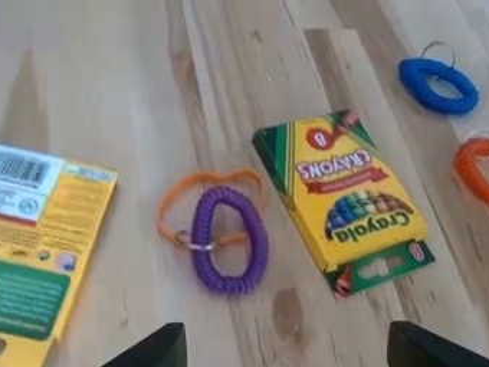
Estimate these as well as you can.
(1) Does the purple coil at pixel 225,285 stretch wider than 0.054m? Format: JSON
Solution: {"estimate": false}
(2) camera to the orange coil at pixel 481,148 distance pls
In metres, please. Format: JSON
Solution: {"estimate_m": 0.316}
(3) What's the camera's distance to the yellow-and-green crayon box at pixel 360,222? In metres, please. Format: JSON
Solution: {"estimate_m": 0.266}
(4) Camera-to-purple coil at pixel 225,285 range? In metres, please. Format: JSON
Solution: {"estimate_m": 0.238}
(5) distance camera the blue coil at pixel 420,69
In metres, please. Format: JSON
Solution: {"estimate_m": 0.342}
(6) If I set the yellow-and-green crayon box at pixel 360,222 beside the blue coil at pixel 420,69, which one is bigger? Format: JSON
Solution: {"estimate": "yellow-and-green crayon box"}
